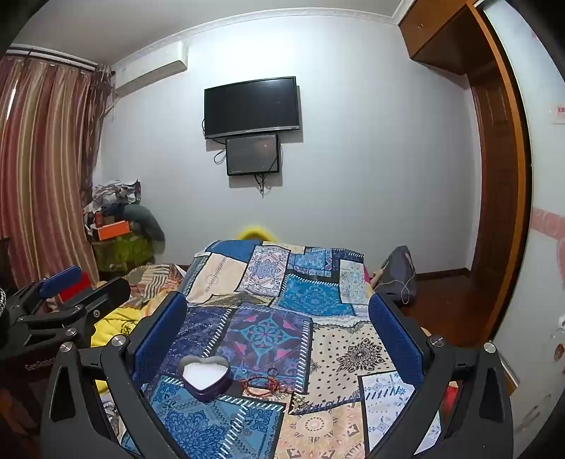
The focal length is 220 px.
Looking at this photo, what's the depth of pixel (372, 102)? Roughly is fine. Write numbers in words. One hundred thirty-six centimetres.
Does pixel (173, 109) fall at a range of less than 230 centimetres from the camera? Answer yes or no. Yes.
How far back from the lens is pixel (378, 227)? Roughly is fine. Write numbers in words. One hundred sixty centimetres.
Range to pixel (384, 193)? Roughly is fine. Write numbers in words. One hundred fifty-three centimetres.
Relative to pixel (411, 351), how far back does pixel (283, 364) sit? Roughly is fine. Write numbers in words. Thirty-two centimetres.
